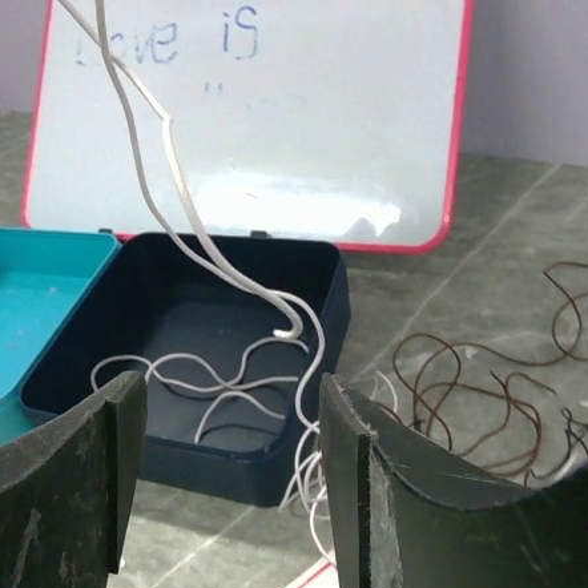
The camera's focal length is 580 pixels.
Query: If the camera panned right, would the navy tray at pixel (158,309)'s distance from the centre of the view grow?
Result: yes
Query: Where should a robot be, left or right of the navy tray at pixel (158,309), to push it away from the side edge of the picture it's nearest?
Result: left
